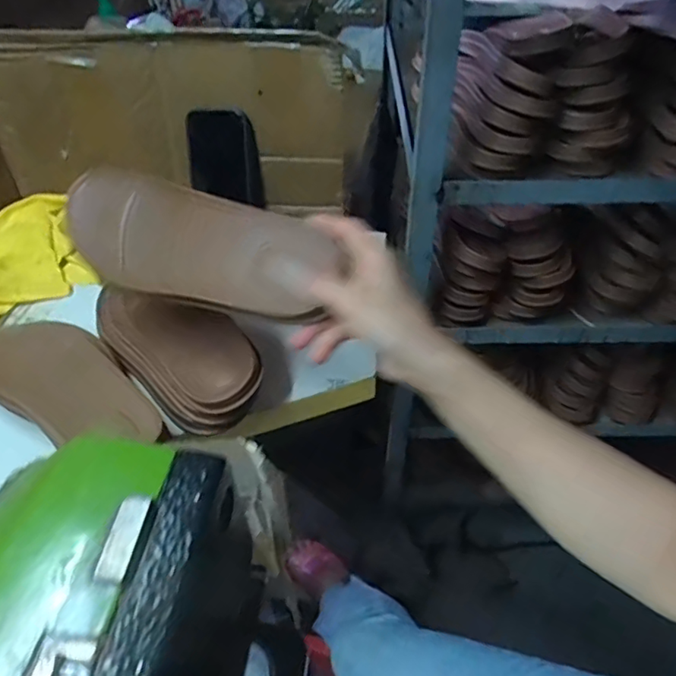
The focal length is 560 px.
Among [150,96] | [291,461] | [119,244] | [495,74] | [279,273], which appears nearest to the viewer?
[279,273]

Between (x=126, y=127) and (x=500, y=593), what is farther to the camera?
(x=500, y=593)

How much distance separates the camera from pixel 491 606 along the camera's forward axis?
3.781ft

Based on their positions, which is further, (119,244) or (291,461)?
(291,461)

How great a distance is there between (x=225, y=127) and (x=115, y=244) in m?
0.302

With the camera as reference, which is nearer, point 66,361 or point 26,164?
point 66,361

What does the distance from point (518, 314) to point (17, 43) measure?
0.737 m

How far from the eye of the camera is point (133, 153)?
0.777 m

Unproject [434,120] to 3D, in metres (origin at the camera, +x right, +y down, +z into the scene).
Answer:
(0.102, -0.231, 0.594)

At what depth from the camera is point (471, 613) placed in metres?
1.130

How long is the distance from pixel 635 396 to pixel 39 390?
88.9 centimetres

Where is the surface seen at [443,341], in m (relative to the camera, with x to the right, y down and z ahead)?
(0.069, 0.002, 0.366)

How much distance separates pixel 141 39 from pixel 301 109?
0.666 feet

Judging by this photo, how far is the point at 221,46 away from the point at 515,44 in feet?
1.090

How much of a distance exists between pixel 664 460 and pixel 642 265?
0.430m

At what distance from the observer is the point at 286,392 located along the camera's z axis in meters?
0.570

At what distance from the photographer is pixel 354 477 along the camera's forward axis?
1.333 metres

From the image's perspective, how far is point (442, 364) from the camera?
1.204 ft

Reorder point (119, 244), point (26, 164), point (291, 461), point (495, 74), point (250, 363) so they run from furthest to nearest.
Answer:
point (291, 461), point (26, 164), point (495, 74), point (250, 363), point (119, 244)

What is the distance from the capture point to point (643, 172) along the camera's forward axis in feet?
2.174

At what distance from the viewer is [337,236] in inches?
16.55

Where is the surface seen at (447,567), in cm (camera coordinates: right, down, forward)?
(23.9, 49.9, 121.5)

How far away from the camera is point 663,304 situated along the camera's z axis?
0.806 m
